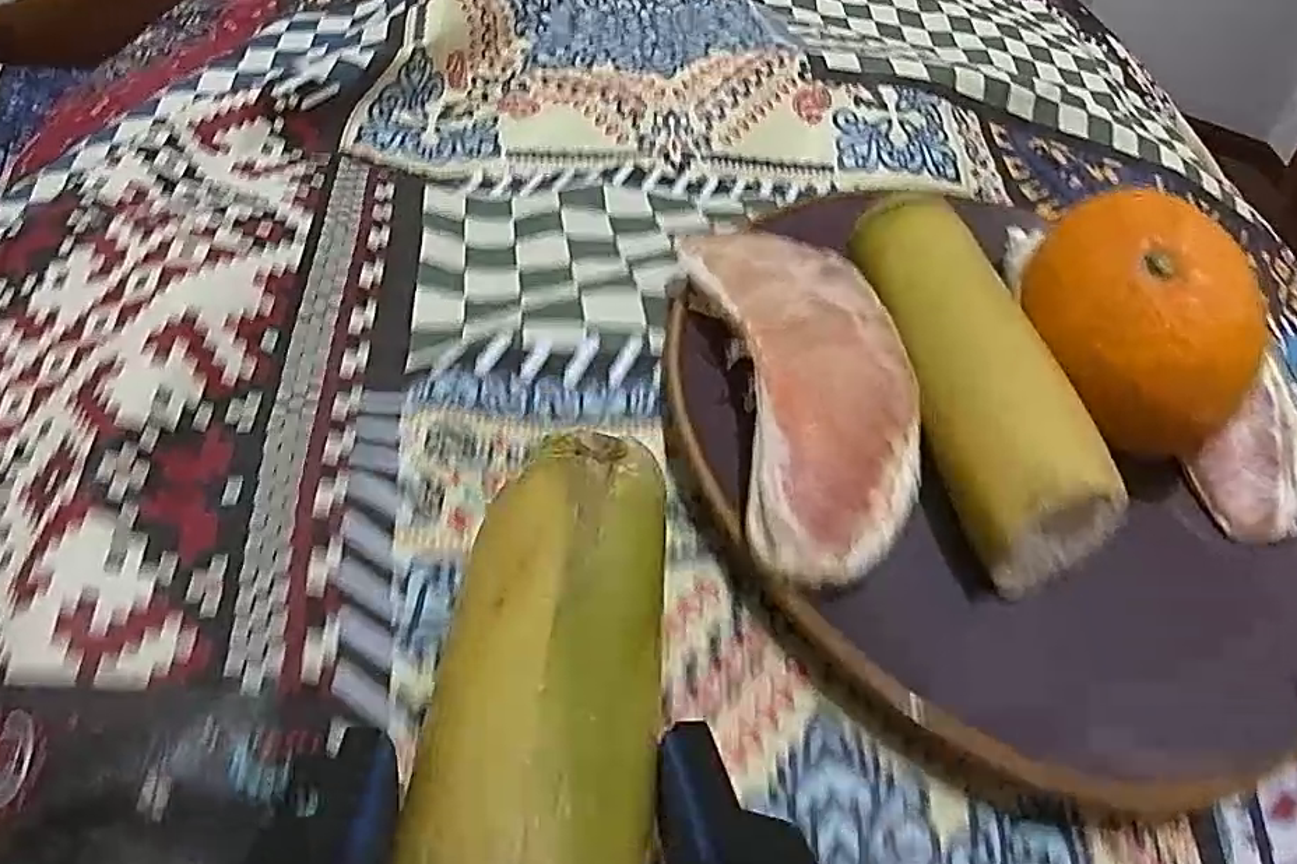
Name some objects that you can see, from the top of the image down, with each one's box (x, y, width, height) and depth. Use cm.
- orange fruit: [1020, 189, 248, 270], 14.7 cm
- peeled pomelo segment: [679, 229, 241, 358], 14.8 cm

